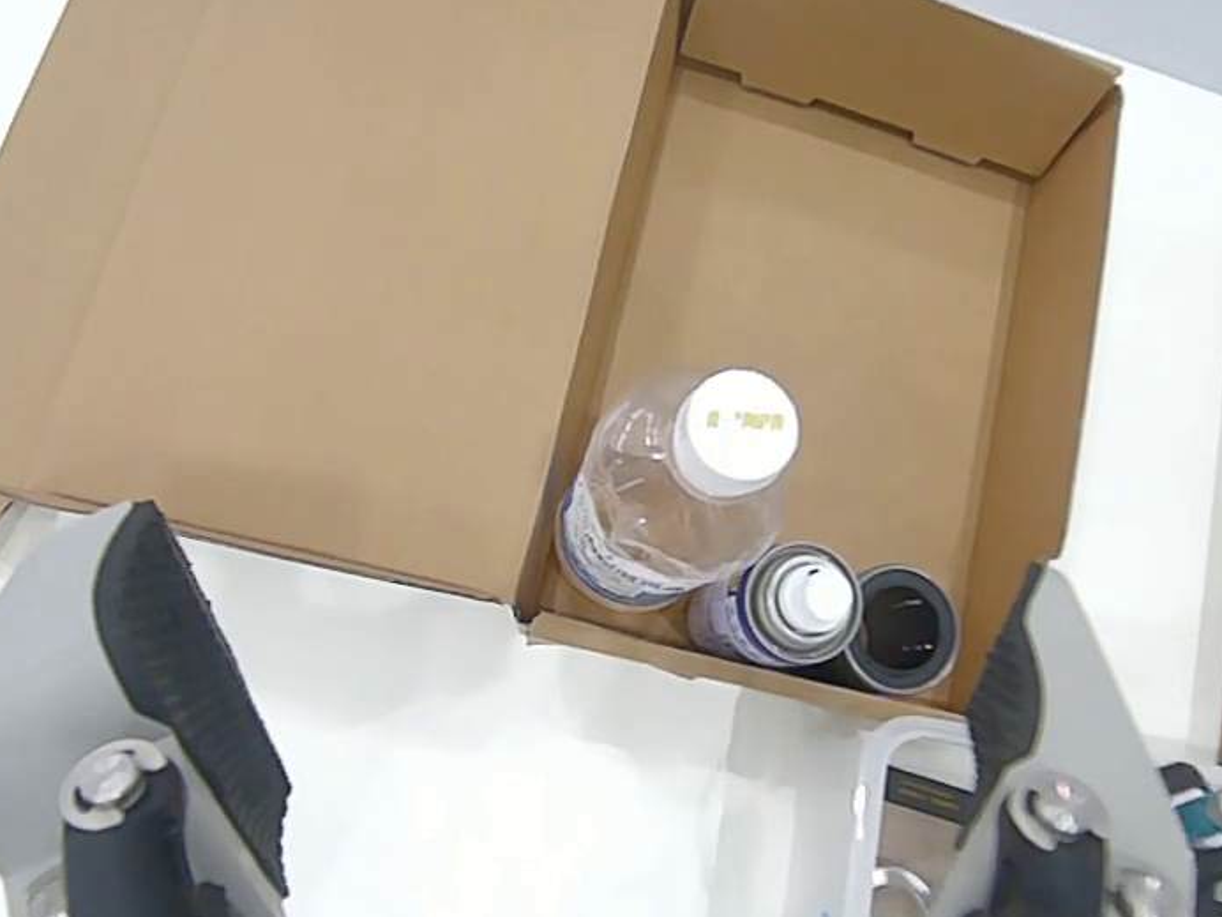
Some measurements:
Exceeds 2 centimetres in width: the white cap seen at x=733, y=424? yes
